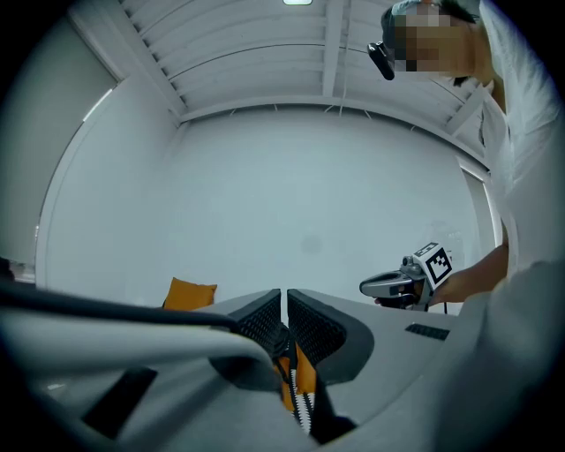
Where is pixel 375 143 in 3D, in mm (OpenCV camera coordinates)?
(968, -856, 1099)

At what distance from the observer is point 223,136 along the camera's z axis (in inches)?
49.86

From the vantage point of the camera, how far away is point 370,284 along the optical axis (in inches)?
9.07

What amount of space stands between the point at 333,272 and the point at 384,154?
1.252 metres

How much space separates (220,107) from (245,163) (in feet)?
3.139

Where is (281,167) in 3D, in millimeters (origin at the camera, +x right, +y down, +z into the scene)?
(-15, -501, 1097)

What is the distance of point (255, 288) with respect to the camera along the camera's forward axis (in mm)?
871

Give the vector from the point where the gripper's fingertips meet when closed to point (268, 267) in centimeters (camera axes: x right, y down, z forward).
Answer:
(-10.6, 23.9, 79.2)

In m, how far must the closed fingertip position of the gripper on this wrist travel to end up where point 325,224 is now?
0.885

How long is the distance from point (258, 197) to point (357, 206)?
2.592 ft

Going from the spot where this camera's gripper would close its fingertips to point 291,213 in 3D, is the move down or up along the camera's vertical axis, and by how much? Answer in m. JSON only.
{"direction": "up", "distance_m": 0.143}

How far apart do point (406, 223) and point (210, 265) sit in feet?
5.301

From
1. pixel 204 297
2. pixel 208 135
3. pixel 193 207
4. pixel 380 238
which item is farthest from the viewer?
pixel 208 135

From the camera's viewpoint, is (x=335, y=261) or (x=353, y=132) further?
(x=353, y=132)

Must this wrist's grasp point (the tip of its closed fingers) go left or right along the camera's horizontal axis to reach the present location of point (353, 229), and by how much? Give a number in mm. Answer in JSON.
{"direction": "right", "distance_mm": 510}

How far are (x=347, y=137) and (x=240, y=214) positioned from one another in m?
1.282

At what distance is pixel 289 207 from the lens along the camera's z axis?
3.275ft

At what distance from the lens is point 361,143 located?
3.633 ft

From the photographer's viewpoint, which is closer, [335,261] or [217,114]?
[335,261]

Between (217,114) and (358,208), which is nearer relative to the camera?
(358,208)

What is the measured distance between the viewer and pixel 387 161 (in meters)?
1.040

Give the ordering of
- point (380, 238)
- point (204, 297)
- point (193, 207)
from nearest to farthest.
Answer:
point (204, 297) < point (380, 238) < point (193, 207)

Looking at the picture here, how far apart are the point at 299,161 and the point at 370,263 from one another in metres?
0.999

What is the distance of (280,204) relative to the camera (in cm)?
101.2

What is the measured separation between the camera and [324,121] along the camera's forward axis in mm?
1211

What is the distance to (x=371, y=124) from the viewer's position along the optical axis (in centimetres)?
116.8

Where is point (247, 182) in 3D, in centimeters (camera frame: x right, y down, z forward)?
(-30.0, -36.6, 108.5)
